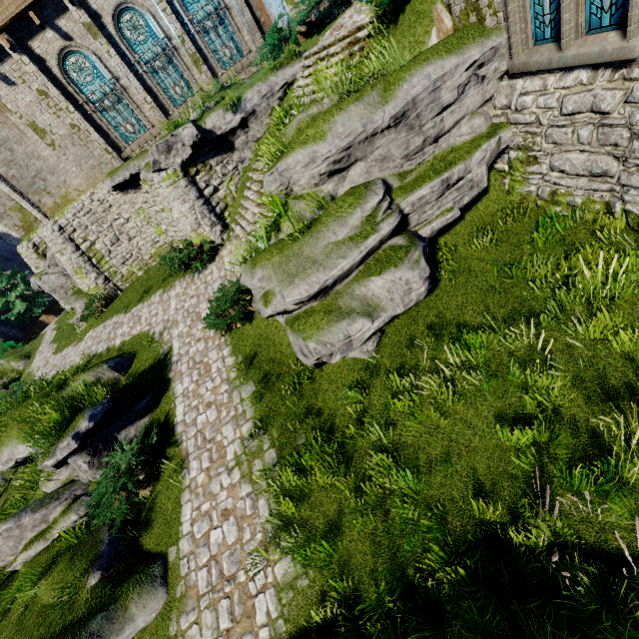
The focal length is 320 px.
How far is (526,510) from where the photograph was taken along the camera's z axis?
407cm

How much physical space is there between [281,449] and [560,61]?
28.8 ft

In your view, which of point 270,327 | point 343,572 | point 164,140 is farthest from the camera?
point 164,140

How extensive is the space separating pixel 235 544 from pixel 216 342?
546cm

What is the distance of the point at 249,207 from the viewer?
1238 cm

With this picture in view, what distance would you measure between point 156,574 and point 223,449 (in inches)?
92.0

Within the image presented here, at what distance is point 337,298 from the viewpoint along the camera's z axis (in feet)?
20.7

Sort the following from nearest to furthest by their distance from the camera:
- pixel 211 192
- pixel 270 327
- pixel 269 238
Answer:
pixel 269 238
pixel 270 327
pixel 211 192

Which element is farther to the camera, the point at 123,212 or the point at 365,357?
the point at 123,212

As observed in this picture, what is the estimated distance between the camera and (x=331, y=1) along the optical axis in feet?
39.6

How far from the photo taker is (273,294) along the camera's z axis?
6785mm

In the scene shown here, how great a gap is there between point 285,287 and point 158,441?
5.50 metres

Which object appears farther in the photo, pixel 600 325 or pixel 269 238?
pixel 269 238

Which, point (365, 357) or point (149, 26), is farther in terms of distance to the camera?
point (149, 26)

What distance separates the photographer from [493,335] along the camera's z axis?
5973mm

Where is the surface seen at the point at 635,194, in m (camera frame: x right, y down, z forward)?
(5.47, -2.17, 5.53)

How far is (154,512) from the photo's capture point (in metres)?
6.91

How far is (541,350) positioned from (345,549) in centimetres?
450

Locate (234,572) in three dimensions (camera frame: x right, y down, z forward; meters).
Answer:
(-1.44, 4.26, 5.38)

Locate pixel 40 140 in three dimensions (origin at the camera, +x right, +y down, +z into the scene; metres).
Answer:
(-12.92, -8.30, 14.80)

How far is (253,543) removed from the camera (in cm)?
553

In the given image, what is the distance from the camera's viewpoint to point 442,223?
7.09 metres

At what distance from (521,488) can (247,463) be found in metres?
4.83
